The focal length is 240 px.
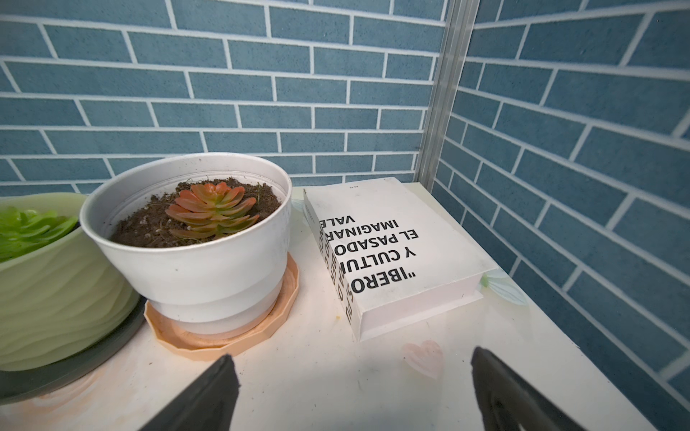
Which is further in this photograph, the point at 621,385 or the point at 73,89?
the point at 73,89

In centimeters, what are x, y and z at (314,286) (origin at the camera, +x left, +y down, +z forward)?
(3.9, 6.8, 28.4)

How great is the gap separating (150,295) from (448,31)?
1.767 feet

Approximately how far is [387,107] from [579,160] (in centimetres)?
31.0

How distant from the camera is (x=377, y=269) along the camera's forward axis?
25.0 cm

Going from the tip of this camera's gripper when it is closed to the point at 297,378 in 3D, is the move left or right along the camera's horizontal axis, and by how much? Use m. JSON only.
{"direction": "left", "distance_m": 0.043}

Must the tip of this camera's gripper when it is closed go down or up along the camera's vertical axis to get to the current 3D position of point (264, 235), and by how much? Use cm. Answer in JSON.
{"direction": "up", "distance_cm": 4.3}

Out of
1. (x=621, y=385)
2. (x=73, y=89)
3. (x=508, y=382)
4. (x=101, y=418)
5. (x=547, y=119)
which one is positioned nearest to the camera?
(x=508, y=382)

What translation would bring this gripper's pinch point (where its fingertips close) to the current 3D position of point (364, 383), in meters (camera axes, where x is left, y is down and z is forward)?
(-0.013, 0.074, 0.108)

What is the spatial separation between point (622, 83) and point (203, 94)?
20.93 inches

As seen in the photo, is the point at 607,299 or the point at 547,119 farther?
the point at 547,119

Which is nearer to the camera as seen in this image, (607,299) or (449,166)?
(607,299)

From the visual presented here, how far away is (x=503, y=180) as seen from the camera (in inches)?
14.75

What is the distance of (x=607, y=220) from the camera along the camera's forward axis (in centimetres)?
24.9

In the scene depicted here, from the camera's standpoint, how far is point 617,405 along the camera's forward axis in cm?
20.3

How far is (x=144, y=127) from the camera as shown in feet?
1.332

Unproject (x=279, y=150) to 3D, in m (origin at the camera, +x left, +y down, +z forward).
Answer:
(0.133, -0.132, 0.469)

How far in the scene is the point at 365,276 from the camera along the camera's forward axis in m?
0.242

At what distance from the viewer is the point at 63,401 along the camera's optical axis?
178 millimetres

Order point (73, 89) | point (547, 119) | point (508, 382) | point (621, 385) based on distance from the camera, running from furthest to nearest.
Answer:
point (73, 89)
point (547, 119)
point (621, 385)
point (508, 382)

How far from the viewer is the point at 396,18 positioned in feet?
1.312

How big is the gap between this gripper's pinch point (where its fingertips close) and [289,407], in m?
0.129

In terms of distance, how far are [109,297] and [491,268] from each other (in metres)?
0.358

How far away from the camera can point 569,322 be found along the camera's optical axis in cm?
28.9

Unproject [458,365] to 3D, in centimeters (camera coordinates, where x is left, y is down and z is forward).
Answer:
(-10.0, 12.0, 22.0)

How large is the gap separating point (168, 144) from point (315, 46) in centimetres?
29.9

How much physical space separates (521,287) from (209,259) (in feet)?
1.301
